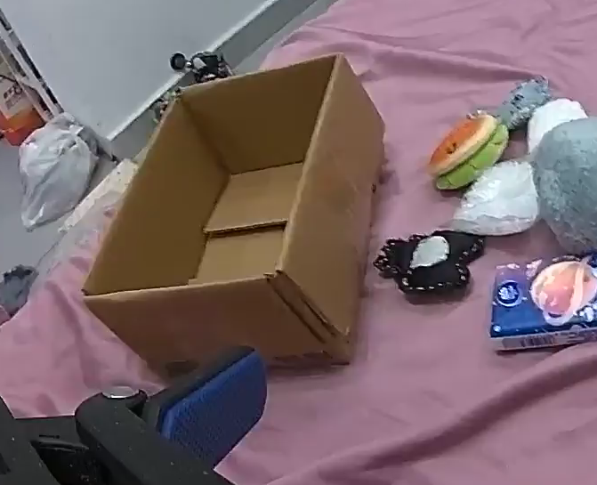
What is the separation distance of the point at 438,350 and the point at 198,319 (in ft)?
0.47

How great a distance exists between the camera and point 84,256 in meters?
0.59

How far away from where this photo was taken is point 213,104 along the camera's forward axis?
1.727 ft

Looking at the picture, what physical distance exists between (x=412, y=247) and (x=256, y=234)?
141 mm

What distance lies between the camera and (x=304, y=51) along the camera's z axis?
0.66 meters

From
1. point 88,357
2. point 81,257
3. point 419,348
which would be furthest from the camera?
point 81,257

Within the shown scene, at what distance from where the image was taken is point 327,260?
39.4 centimetres

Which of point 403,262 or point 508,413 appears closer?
point 508,413

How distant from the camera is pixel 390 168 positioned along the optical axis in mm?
502

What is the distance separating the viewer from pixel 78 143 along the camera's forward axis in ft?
5.12

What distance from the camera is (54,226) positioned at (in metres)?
1.56

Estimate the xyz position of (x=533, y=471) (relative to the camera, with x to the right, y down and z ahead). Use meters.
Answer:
(0.110, 0.116, 0.301)

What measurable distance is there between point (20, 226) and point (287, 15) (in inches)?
35.99

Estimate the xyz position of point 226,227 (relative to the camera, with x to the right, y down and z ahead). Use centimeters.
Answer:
(-5.8, -1.2, 53.5)

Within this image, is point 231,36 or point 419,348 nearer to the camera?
point 419,348

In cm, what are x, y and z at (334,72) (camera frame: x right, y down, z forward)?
(2.2, -11.5, 44.4)

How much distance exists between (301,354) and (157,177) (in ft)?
0.61

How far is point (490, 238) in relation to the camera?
1.353 feet

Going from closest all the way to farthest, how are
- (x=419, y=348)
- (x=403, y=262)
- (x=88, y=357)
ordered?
(x=419, y=348), (x=403, y=262), (x=88, y=357)

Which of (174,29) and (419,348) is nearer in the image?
(419,348)

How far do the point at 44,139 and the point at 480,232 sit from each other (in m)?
1.41

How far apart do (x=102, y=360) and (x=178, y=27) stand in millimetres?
1283

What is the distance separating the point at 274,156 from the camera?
55.3cm
